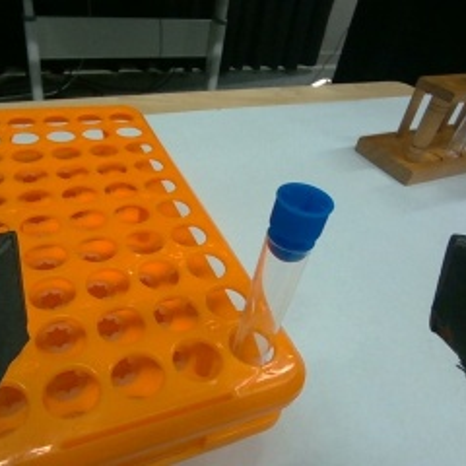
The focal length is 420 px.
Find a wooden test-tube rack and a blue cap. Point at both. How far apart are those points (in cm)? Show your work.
Wooden test-tube rack: at (410, 152), depth ~ 37.5 cm
Blue cap: at (303, 204), depth ~ 12.3 cm
Offset across the image ~ 17.7 cm
Depth offset = 37.5 - 12.3 = 25.2 cm
Distance = sqrt(offset across the image**2 + depth offset**2) = sqrt(17.7**2 + 25.2**2) = 30.8 cm
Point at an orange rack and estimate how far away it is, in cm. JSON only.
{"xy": [129, 391], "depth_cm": 14.5}
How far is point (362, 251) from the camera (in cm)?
29.5
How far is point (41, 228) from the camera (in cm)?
20.6
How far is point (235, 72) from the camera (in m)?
2.495
